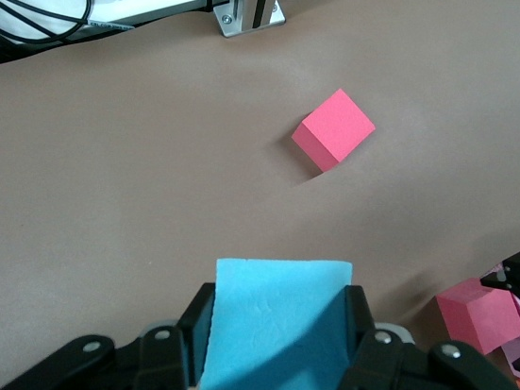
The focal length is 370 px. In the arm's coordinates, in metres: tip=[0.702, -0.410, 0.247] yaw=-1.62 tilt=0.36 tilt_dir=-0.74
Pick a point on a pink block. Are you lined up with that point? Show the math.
Pink block: pixel (336, 127)
Spot straight below the gripper: (281, 314)
Error right in the image: about 0.092 m
Error up in the image: about 0.156 m
Image right, in the arm's axes = (cos(yaw), sin(yaw)) = (cos(-1.62), sin(-1.62)) = (-0.049, -0.999)
Image up, in the arm's axes = (-sin(yaw), cos(yaw)) = (0.999, -0.049)
Move = error right * image right + error up * image up = 0.092 * (-0.049, -0.999) + 0.156 * (0.999, -0.049) = (0.151, -0.100) m
New position = tip + move = (0.702, -0.410) + (0.151, -0.100) = (0.853, -0.510) m
Length of the move = sqrt(0.151^2 + (-0.100)^2) = 0.181 m
Lined up (within 0.02 m)? 0.181 >= 0.02, so no
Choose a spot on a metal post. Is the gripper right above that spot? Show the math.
Metal post: pixel (252, 8)
Spot straight below the gripper: (281, 314)
Error right in the image: about 0.002 m
Error up in the image: about 0.288 m
Image right, in the arm's axes = (cos(yaw), sin(yaw)) = (cos(-1.62), sin(-1.62)) = (-0.049, -0.999)
Image up, in the arm's axes = (-sin(yaw), cos(yaw)) = (0.999, -0.049)
Move = error right * image right + error up * image up = 0.002 * (-0.049, -0.999) + 0.288 * (0.999, -0.049) = (0.288, -0.016) m
New position = tip + move = (0.702, -0.410) + (0.288, -0.016) = (0.990, -0.426) m
Length of the move = sqrt(0.288^2 + (-0.016)^2) = 0.288 m
Lined up (within 0.02 m)? 0.288 >= 0.02, so no
